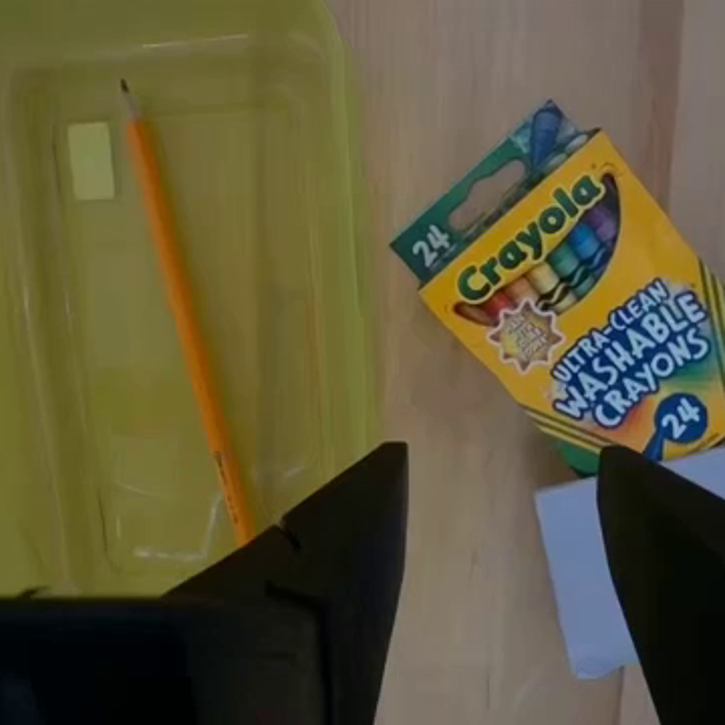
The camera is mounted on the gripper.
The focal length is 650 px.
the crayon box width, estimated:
0.069 metres.
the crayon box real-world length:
0.117 metres.
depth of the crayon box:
0.197 metres.
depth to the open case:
0.225 metres.
